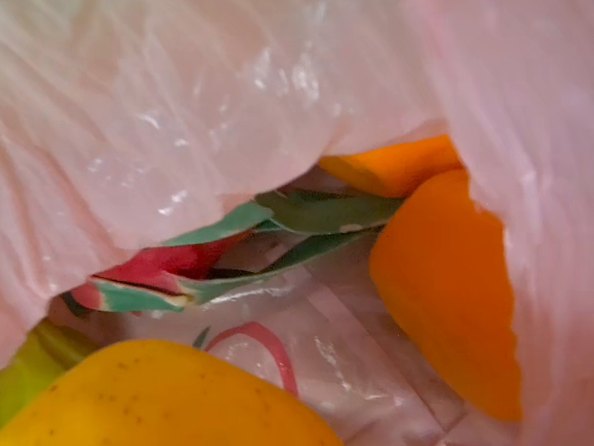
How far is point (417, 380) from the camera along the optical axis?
211mm

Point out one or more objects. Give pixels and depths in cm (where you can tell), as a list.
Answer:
- green fruit (6, 390)
- dragon fruit (163, 271): 17.8 cm

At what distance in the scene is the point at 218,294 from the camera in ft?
0.675

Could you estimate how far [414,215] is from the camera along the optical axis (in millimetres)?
153

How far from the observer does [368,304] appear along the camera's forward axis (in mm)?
220

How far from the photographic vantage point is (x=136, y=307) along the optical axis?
0.186 meters

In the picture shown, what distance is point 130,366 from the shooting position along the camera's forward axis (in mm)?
84

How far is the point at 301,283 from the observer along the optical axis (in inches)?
8.91

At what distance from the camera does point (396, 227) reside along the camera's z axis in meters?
0.164
